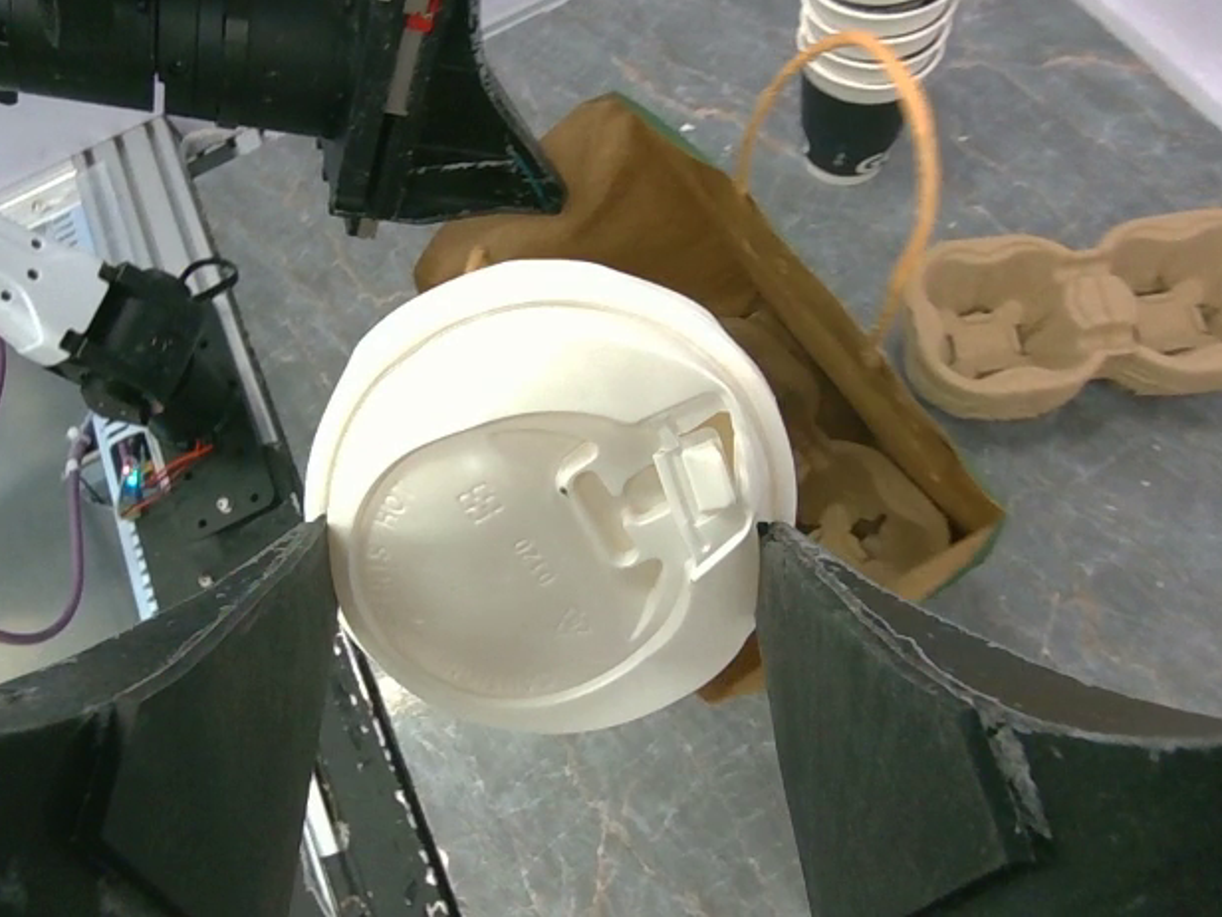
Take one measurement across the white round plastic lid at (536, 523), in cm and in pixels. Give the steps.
True size ~ 8.5 cm
Opposite edges: (464, 717), (630, 277)
Size in the image = sqrt((630 - 464)**2 + (717 - 277)**2) = 470 px
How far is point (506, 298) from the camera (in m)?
0.138
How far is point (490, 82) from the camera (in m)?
0.300
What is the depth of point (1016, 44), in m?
0.664
